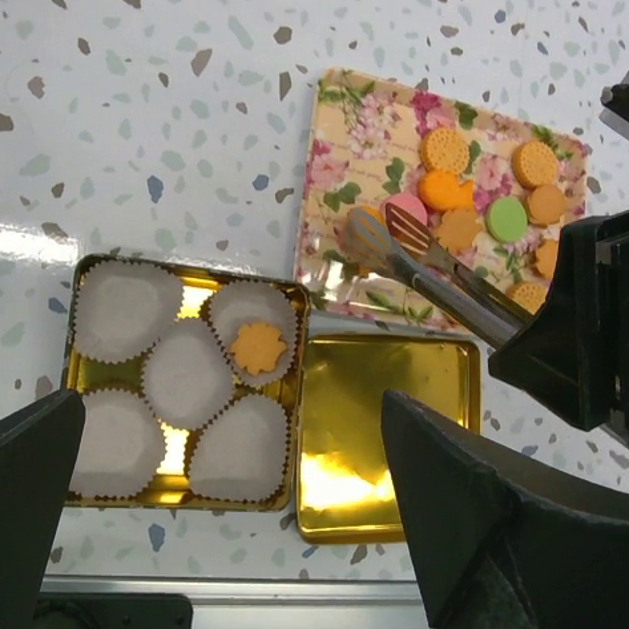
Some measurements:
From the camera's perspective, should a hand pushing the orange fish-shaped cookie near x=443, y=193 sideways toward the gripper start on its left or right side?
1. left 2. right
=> 2. right
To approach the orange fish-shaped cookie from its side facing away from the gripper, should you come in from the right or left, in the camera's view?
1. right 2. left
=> 1. right
